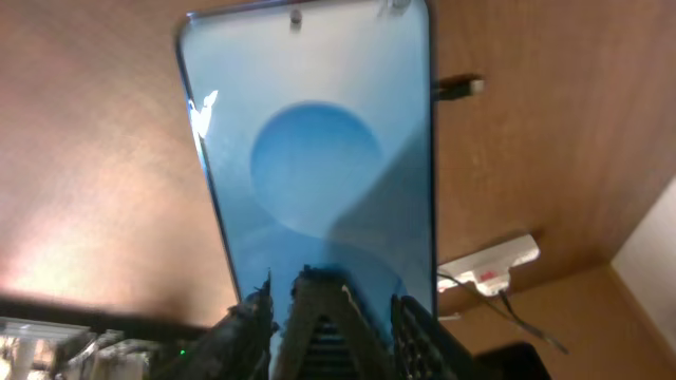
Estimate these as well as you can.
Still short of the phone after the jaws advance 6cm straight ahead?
no
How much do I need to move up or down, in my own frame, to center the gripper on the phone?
up 5.9cm
